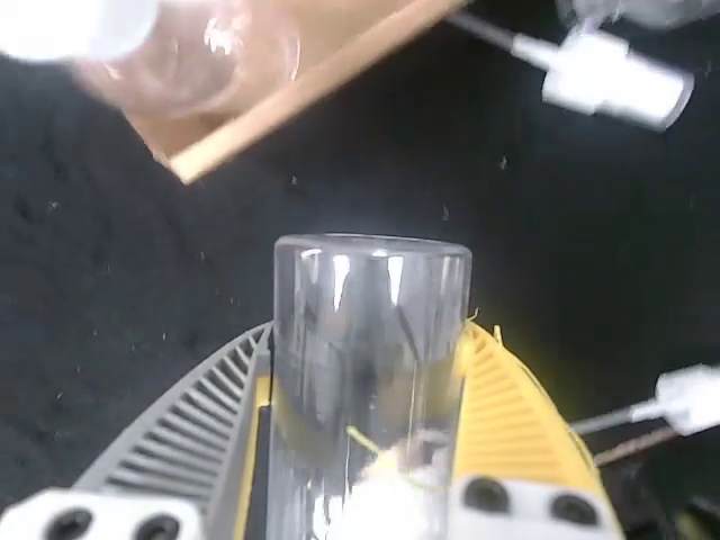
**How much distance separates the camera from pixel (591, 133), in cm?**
Approximately 19.4 cm

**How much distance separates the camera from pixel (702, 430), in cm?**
Approximately 22.4 cm

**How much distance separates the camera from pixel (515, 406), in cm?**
Approximately 10.0 cm

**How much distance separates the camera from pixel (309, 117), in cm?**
Approximately 19.5 cm

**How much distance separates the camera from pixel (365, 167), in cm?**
Approximately 19.9 cm

